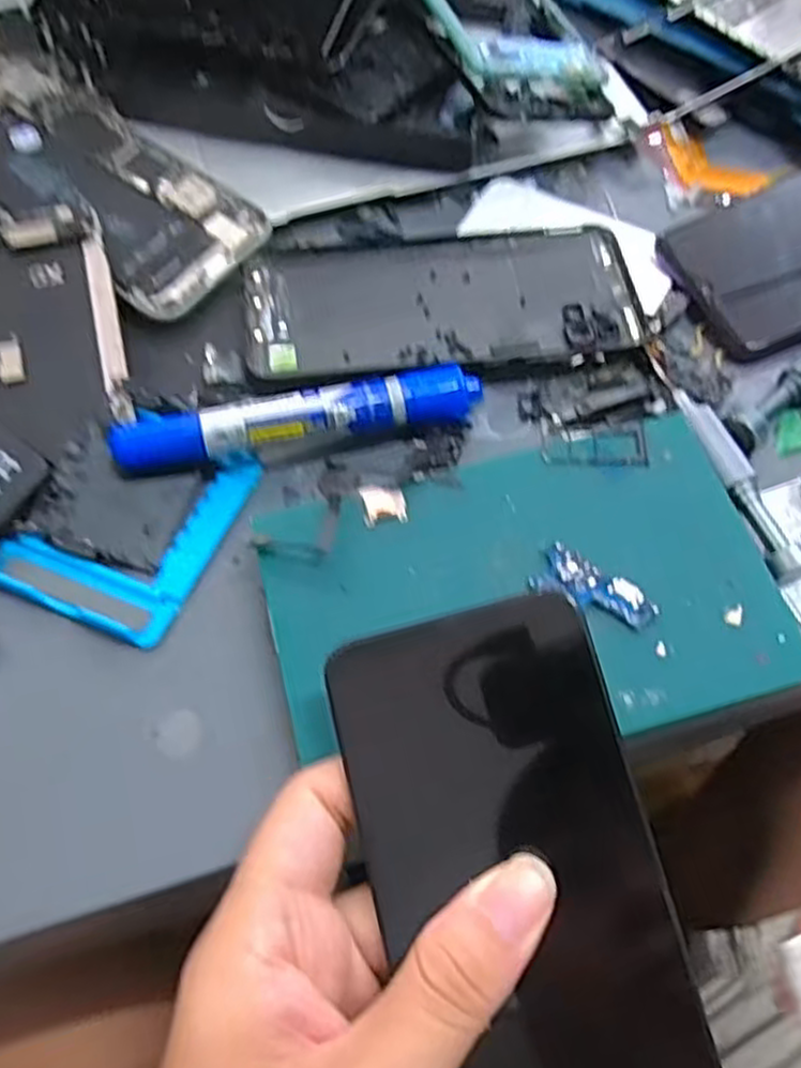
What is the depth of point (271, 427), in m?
0.292
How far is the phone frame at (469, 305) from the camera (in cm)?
34.1
